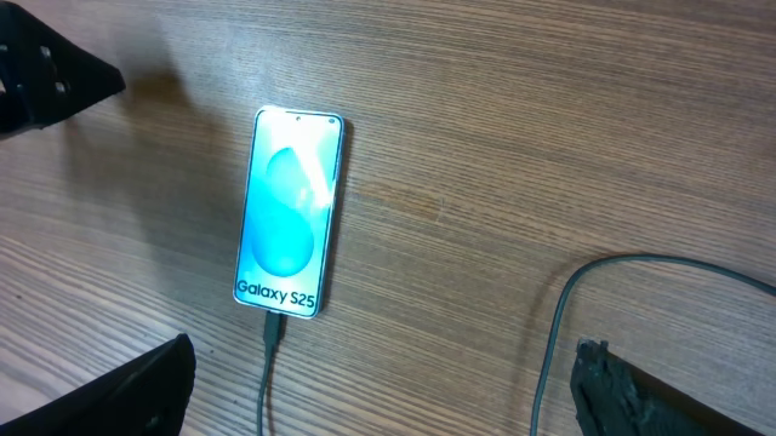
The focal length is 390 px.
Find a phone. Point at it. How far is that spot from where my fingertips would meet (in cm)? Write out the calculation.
Where the fingertips would meet: at (383, 361), depth ≈ 9.5 cm
Phone: at (295, 159), depth ≈ 28.1 cm
Forward = object depth - fingertip depth = 28.1 - 9.5 = 18.6 cm
Right of the fingertips ≈ -6.3 cm
Down from the fingertips ≈ -7.6 cm
Total distance = sqrt(forward^2 + right^2 + down^2) = sqrt(18.6^2 + (-6.3)^2 + (-7.6)^2) = 21.1 cm
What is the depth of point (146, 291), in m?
0.319
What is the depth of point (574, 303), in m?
0.250
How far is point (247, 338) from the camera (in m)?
0.299
